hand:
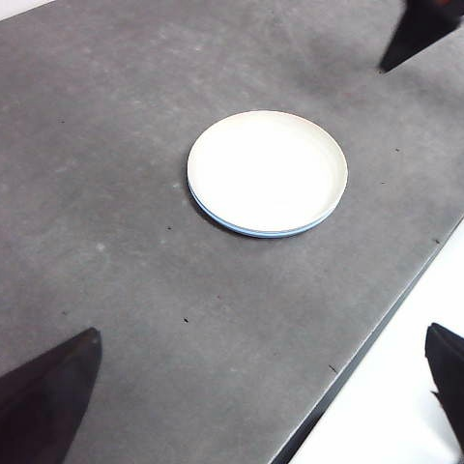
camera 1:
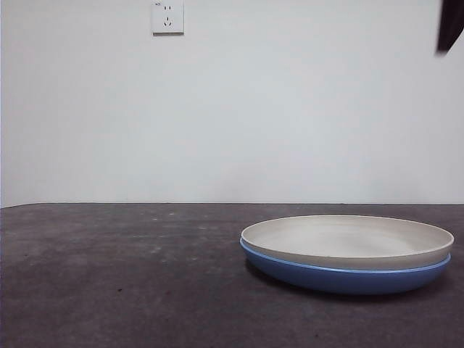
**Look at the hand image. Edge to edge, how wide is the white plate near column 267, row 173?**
That'd be about 0.205 m.

